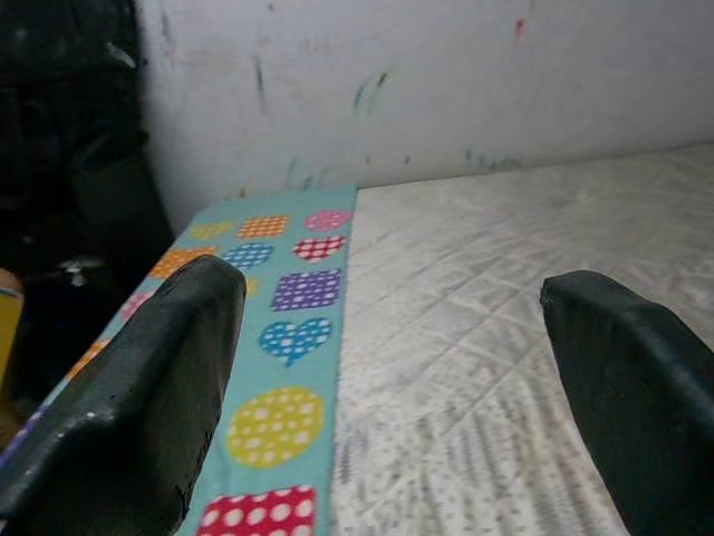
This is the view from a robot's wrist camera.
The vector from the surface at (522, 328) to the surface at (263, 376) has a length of 16 in.
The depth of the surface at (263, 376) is 27 in.
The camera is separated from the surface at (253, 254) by 42 in.
